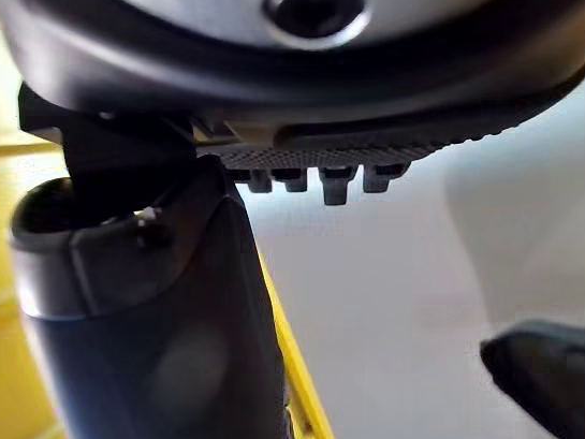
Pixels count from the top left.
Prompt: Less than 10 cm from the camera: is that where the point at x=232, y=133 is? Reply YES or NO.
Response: YES

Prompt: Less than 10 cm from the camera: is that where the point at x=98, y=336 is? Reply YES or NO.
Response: YES

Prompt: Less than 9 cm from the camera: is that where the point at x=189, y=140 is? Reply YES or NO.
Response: YES

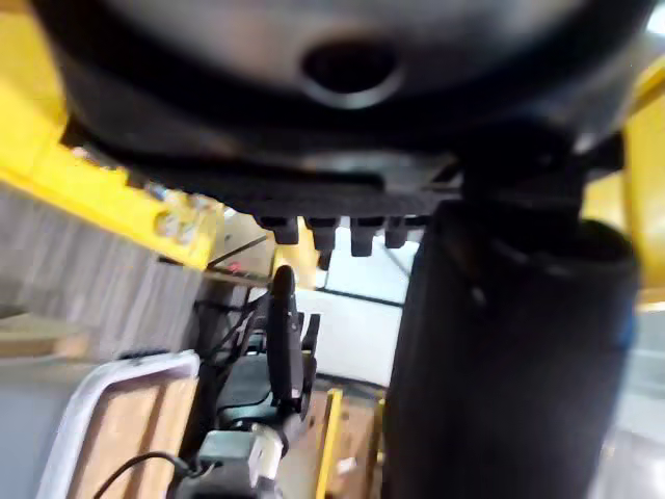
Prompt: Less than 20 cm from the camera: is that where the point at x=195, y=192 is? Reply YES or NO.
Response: YES

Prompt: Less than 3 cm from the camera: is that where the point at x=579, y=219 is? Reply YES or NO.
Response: NO

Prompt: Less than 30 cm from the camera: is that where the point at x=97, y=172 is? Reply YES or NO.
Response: NO

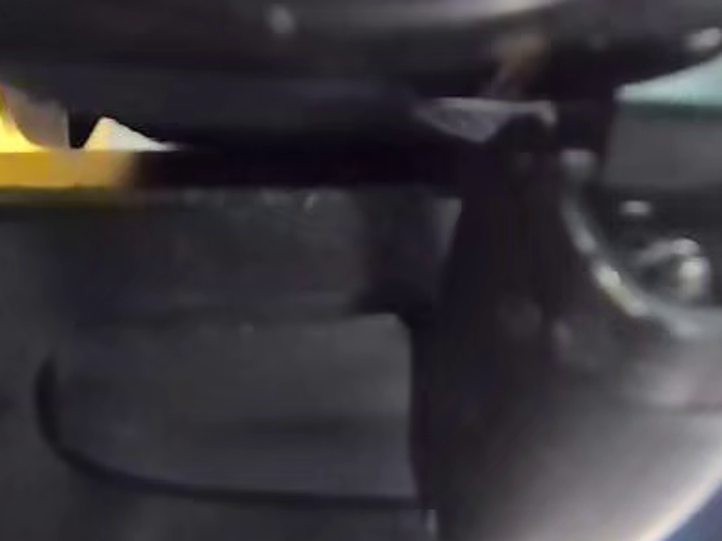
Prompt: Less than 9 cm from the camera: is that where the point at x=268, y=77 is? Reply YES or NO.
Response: YES

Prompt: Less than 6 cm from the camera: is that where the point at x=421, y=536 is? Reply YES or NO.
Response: NO

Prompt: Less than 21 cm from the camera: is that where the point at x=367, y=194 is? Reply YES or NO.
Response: YES

